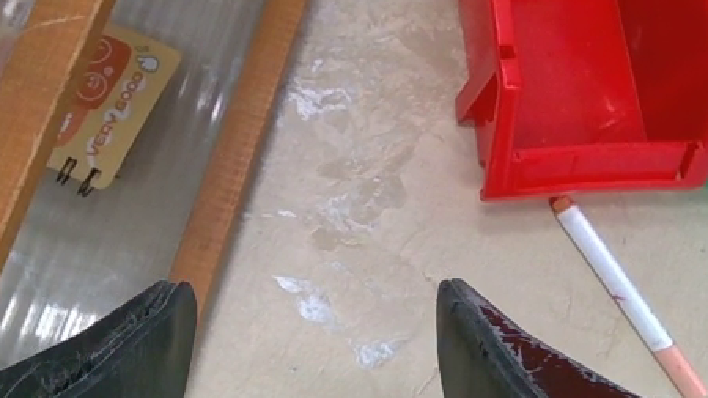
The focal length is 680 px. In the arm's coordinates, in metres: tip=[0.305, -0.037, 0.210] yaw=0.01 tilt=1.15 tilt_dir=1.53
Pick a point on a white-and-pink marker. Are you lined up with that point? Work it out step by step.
White-and-pink marker: pixel (571, 217)
Where the gripper would land if lowered vertically: (286, 353)
Gap right in the picture ≈ 0.149 m
Gap up in the picture ≈ 0.071 m
Picture right, in the arm's axes = (cos(yaw), sin(yaw)) = (cos(0.01), sin(0.01)) = (1.000, 0.010)
Picture up, in the arm's axes = (-sin(yaw), cos(yaw)) = (-0.010, 1.000)
Move = gap right × picture right + gap up × picture up = 0.149 × (1.000, 0.010) + 0.071 × (-0.010, 1.000) = (0.148, 0.072) m
Goal = tip + move = (0.305, -0.037) + (0.148, 0.072) = (0.453, 0.035) m
Length of the move = √(0.148² + 0.072²) = 0.165 m
Lined up (within 0.02 m)? 0.165 ≥ 0.02, so no
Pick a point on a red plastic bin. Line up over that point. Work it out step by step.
Red plastic bin: pixel (600, 96)
Where the gripper would land if lowered vertically: (286, 353)
Gap right in the picture ≈ 0.175 m
Gap up in the picture ≈ 0.144 m
Picture right, in the arm's axes = (cos(yaw), sin(yaw)) = (cos(0.01), sin(0.01)) = (1.000, 0.010)
Picture up, in the arm's axes = (-sin(yaw), cos(yaw)) = (-0.010, 1.000)
Move = gap right × picture right + gap up × picture up = 0.175 × (1.000, 0.010) + 0.144 × (-0.010, 1.000) = (0.174, 0.146) m
Goal = tip + move = (0.305, -0.037) + (0.174, 0.146) = (0.479, 0.109) m
Length of the move = √(0.174² + 0.146²) = 0.227 m
Lined up already (within 0.02 m)? 0.227 ≥ 0.02, so no
